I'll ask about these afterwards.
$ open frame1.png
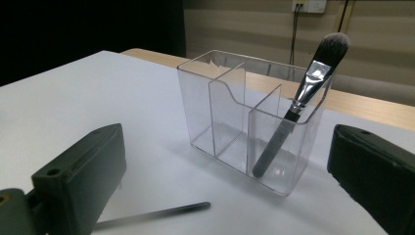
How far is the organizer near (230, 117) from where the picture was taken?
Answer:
That's 188 mm.
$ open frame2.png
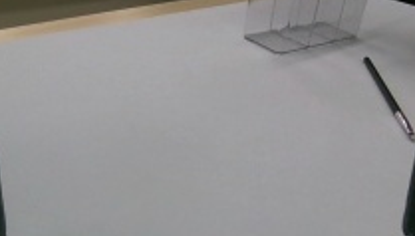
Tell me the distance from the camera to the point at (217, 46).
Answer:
It's 456 mm away.
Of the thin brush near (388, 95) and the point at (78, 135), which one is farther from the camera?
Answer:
the thin brush near (388, 95)
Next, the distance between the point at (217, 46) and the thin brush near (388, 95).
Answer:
Around 169 mm, point to point.
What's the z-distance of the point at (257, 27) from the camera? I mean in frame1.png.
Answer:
Looks like 1379 mm.
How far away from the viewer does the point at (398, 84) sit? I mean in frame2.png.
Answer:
Estimated at 417 mm.
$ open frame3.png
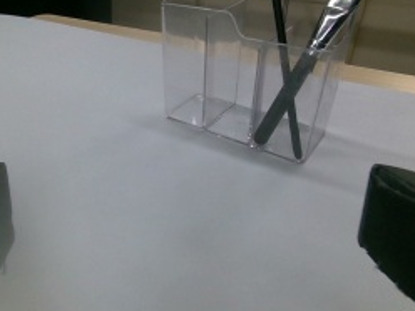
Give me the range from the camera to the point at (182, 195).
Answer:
Roughly 246 mm.
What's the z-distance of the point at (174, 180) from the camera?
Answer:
Depth: 258 mm.
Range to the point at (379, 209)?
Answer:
It's about 88 mm away.
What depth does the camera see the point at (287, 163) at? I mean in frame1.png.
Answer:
Its depth is about 173 mm.
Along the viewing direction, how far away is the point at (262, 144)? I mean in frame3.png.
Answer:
Its depth is about 286 mm.
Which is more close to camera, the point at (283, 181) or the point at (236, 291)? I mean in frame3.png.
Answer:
The point at (236, 291), I think.
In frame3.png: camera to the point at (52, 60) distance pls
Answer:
Roughly 429 mm.
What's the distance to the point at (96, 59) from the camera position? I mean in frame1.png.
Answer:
Its depth is about 553 mm.
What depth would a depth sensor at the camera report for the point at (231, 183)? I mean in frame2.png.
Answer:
269 mm, roughly.
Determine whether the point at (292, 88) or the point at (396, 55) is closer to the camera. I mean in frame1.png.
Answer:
It's the point at (292, 88).
